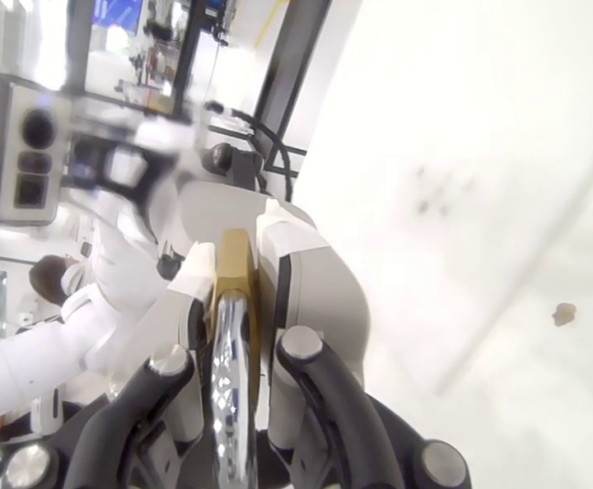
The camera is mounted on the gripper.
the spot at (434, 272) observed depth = 12.7 inches
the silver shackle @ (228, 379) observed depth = 3.4 inches
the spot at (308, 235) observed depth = 4.7 inches
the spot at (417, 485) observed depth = 2.8 inches
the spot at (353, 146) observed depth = 18.4 inches
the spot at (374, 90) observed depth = 17.6 inches
